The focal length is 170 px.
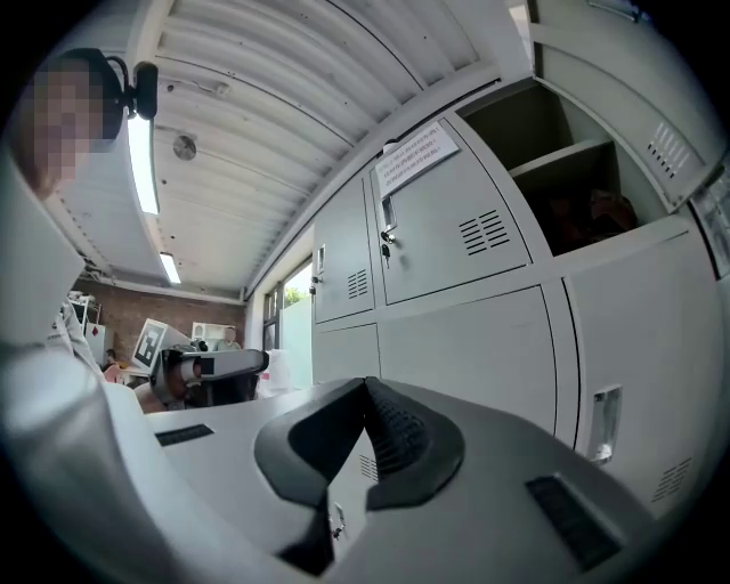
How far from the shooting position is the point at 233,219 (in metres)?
1.352

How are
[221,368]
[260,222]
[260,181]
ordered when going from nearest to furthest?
[221,368] → [260,181] → [260,222]

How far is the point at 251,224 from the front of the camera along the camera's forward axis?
146.1 centimetres

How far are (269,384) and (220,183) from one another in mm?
1750

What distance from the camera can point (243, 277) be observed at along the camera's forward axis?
8.204ft

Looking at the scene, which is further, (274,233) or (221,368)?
(274,233)

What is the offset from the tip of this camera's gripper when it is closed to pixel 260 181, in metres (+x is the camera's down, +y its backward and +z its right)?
(-0.891, -0.953, -0.800)

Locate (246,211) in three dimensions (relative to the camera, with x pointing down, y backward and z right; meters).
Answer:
(-0.732, -1.300, -1.089)

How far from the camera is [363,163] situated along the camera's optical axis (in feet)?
3.420

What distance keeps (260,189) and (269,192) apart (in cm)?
7.5

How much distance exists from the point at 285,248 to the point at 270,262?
43.6 cm

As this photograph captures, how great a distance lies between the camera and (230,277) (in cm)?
242.8

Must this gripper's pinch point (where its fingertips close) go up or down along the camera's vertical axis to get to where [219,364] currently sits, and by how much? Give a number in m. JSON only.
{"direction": "down", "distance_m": 0.030}

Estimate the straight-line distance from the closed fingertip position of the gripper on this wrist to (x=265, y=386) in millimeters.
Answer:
1707

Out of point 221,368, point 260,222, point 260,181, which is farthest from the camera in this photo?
point 260,222

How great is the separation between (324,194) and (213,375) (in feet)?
4.738

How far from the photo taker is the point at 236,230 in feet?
4.929

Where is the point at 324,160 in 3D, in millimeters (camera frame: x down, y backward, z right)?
(-898, -990, -288)

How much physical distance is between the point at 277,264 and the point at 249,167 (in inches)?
54.20

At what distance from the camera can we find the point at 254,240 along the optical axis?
1.705 m

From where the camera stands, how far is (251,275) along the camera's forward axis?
2470mm

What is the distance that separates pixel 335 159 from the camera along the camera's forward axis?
0.994 metres

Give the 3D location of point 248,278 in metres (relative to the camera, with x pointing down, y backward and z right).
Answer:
(-0.221, -2.562, -1.993)

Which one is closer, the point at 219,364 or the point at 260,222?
the point at 219,364

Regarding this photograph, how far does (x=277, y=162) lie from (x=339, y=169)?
43.6cm
